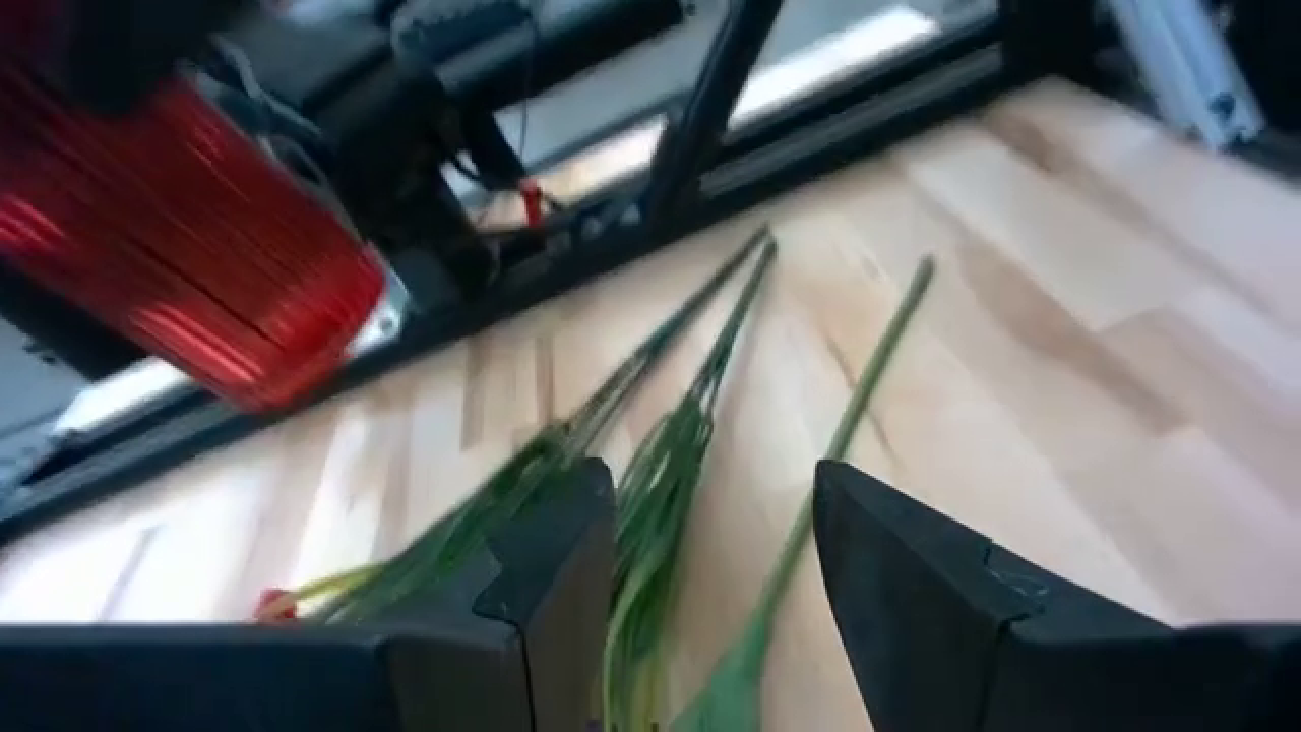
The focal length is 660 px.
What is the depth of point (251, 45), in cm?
30.7
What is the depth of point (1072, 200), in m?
0.287
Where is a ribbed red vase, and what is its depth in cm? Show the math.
Pixel: (159, 224)
Edges: (102, 319), (226, 123)
Size in the image = √((226 − 102)² + (319 − 123)²) = 232 px
True size ≈ 4.9 cm
Depth = focal length × true size ÷ size in the image = 660 × 4.9 ÷ 232 = 13.9 cm
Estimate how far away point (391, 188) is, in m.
0.329
